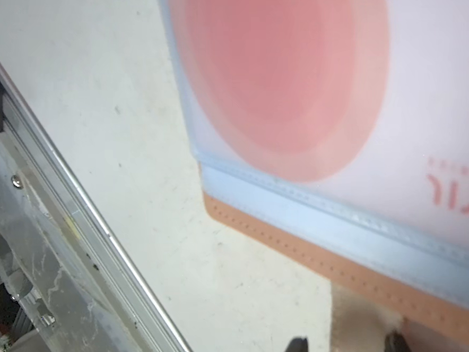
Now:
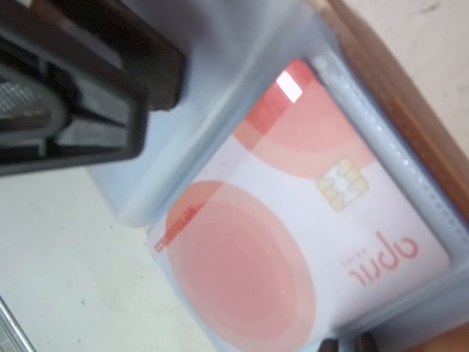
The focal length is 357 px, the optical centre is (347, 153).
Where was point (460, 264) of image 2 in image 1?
moved
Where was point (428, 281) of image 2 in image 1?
moved
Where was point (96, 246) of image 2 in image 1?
[123, 13]
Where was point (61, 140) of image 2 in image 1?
out of view
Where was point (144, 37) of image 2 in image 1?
out of view
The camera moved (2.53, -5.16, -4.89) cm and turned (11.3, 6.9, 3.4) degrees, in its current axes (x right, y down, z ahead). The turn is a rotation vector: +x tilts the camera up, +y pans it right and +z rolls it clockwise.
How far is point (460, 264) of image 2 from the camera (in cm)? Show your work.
Match in image 1: it moved, so can't triangulate
Depth ≈ 7.7 cm
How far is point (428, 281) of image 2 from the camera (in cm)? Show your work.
Match in image 1: it moved, so can't triangulate
Depth ≈ 8.1 cm
